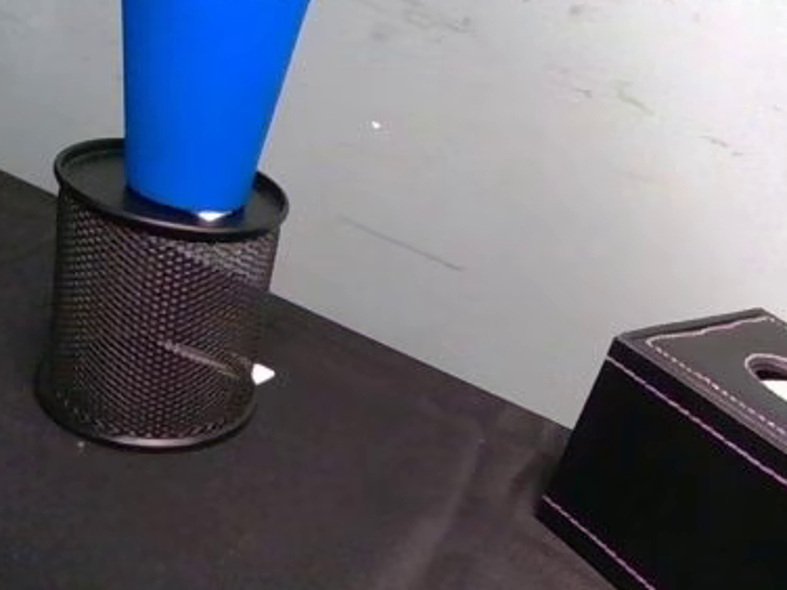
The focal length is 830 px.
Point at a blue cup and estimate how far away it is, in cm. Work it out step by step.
Pixel: (212, 21)
Edges: (123, 58), (275, 105)
Size in pixels = sqrt((275 - 123)^2 + (105 - 58)^2) = 159 px
Real size: about 5.2 cm
Depth = focal length * real size / size in pixels = 830 * 5.2 / 159 = 27.1 cm
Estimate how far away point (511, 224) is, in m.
0.699
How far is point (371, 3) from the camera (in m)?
0.669
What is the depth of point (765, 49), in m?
0.583
